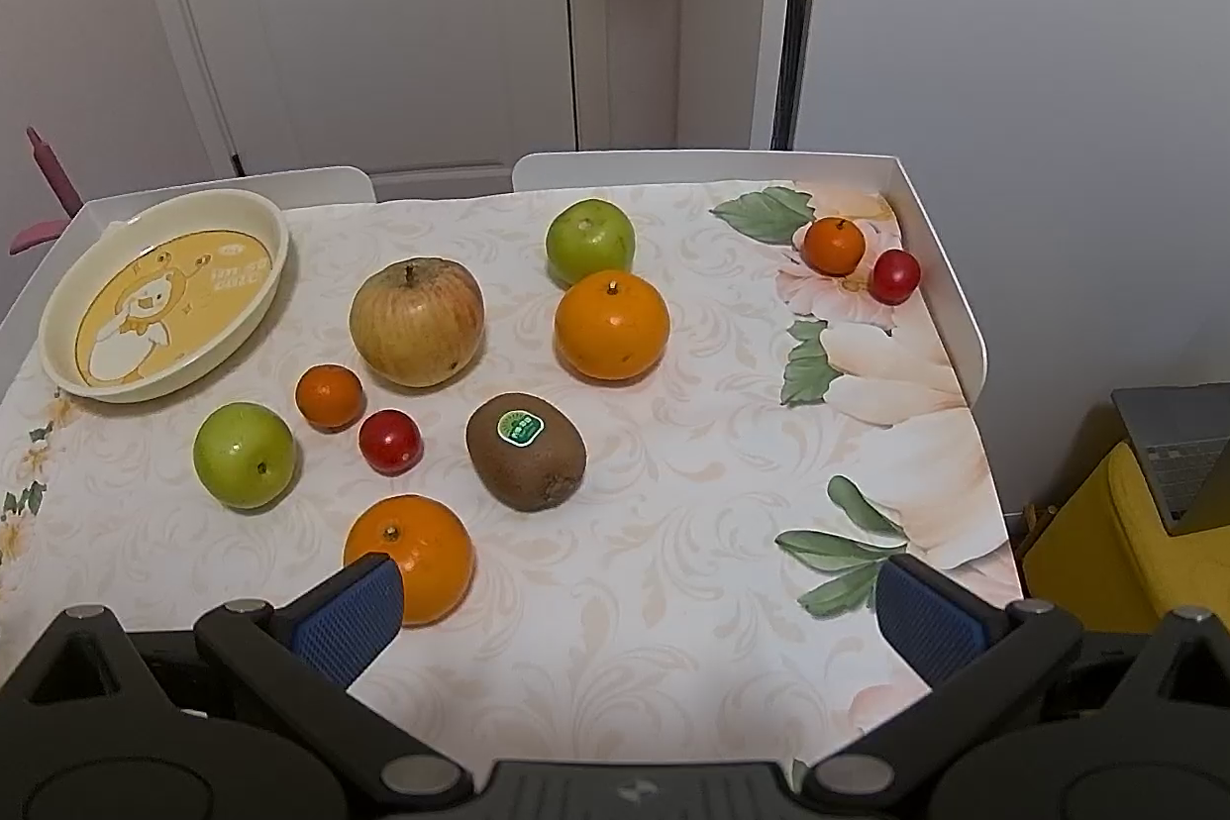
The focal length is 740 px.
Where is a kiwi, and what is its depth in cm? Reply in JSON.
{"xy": [527, 452], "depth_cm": 33.2}
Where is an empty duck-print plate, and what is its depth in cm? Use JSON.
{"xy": [165, 298], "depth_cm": 44.5}
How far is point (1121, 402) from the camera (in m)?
0.781
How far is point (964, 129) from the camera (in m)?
0.547
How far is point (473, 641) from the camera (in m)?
0.309
